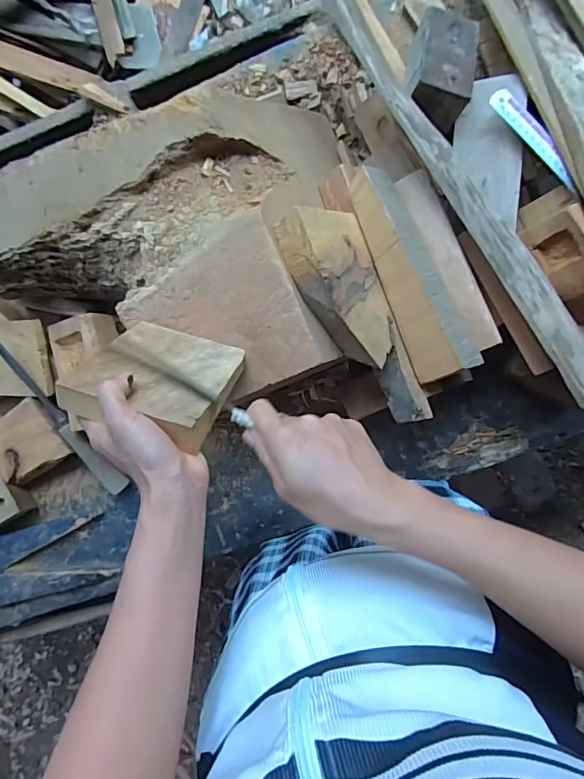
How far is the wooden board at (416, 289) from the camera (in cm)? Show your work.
Edge pixels: (363, 166), (453, 373)
Physical size ≈ 25.5 cm
Apparent size = √((453 − 363)² + (373 − 166)²) = 226 px
Focal length ≈ 470 px
Depth = focal length × physical size ÷ apparent size = 470 × 25.5 ÷ 226 = 53.0 cm
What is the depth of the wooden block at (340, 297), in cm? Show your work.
Edge pixels: (312, 207), (372, 367)
Physical size ≈ 18.1 cm
Apparent size = √((372 − 312)² + (367 − 207)²) = 171 px
Depth = focal length × physical size ÷ apparent size = 470 × 18.1 ÷ 171 = 49.7 cm
